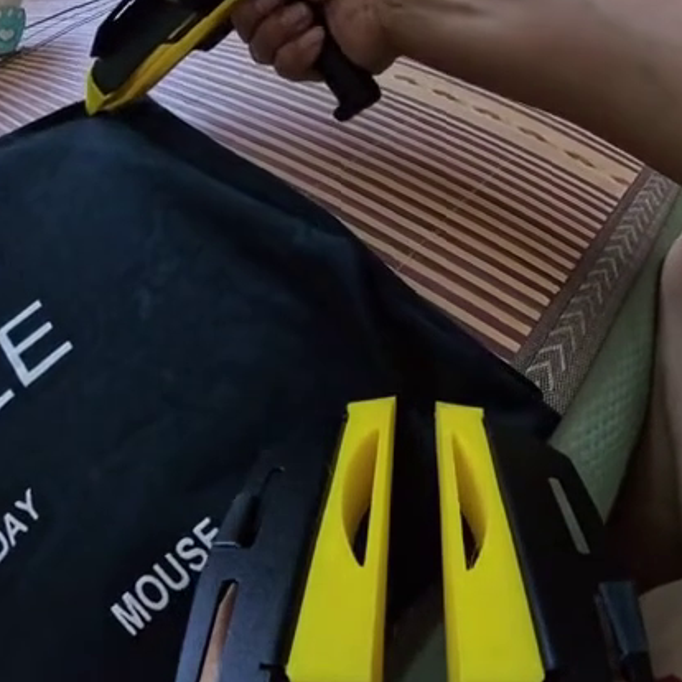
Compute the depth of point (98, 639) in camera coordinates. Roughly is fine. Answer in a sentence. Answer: From the look of it, point (98, 639) is 15 cm from the camera.
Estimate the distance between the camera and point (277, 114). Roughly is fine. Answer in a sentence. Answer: Relative to the camera, point (277, 114) sits at a depth of 39 cm.
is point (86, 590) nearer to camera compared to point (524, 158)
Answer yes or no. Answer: Yes.
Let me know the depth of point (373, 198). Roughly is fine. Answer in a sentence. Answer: Point (373, 198) lies at roughly 32 cm from the camera.
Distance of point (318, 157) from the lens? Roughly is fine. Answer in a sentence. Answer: Point (318, 157) sits 35 cm from the camera.
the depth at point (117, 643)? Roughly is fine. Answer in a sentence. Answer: Relative to the camera, point (117, 643) sits at a depth of 15 cm.
